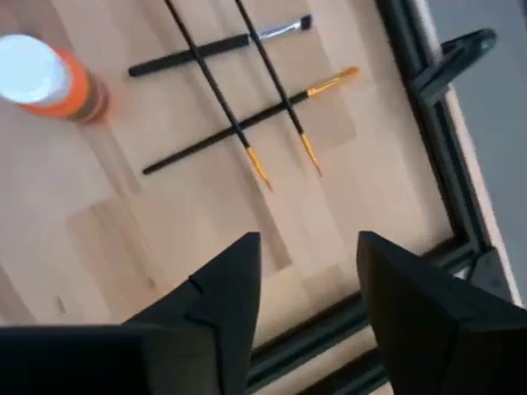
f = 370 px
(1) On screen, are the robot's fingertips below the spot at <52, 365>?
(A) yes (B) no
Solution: (B)
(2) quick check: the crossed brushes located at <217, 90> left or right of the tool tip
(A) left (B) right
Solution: (A)
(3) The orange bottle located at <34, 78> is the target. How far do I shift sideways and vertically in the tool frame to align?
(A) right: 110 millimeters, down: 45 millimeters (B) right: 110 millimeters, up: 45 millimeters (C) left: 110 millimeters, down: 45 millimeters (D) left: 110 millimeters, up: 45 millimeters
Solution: (D)
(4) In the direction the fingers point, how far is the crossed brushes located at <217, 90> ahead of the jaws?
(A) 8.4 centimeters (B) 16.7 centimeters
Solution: (B)
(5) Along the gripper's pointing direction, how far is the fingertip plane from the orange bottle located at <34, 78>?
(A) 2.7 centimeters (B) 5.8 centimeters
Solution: (B)
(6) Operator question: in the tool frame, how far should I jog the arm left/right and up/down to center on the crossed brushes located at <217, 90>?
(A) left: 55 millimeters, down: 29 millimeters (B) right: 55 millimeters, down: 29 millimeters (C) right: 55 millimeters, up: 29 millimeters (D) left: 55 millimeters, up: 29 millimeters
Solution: (D)
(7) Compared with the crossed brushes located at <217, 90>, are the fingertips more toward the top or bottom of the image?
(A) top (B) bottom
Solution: (B)
